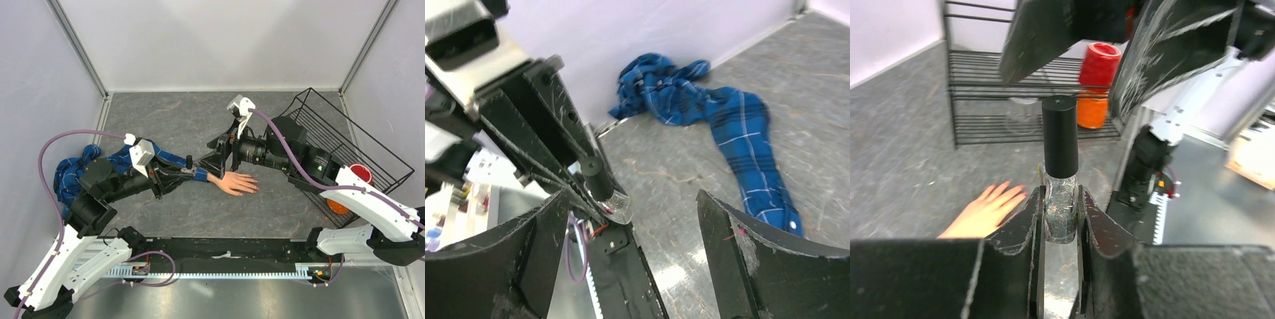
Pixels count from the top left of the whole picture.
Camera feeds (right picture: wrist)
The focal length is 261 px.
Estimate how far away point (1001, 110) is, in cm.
70.9
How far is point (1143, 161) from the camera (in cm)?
56.8
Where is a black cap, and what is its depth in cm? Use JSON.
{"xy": [1060, 136], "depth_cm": 10.8}
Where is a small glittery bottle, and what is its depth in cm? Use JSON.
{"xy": [1061, 222], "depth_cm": 12.2}
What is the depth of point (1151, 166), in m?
0.57
